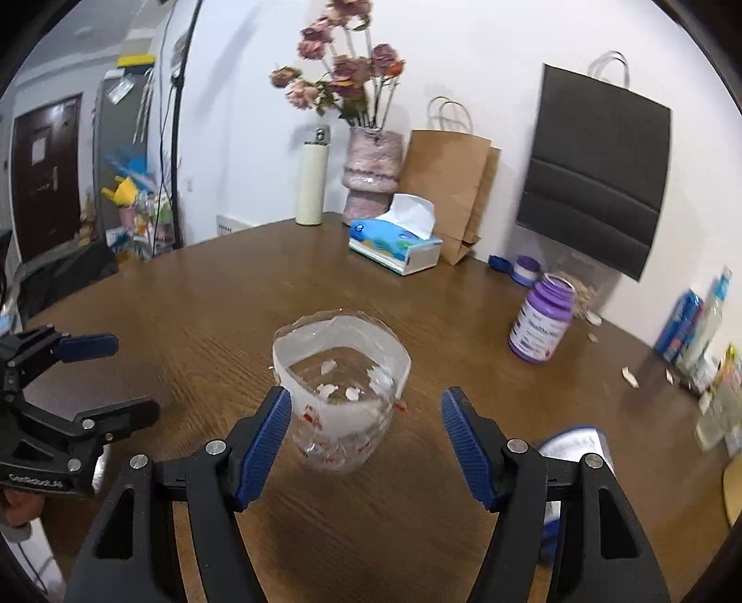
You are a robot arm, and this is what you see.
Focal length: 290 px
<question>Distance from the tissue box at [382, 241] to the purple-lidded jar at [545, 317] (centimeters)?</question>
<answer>27.3 cm</answer>
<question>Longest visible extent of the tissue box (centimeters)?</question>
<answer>16.2 cm</answer>
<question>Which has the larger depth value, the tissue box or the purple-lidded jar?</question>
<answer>the tissue box</answer>
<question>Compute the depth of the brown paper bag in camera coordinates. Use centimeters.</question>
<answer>49.0 cm</answer>
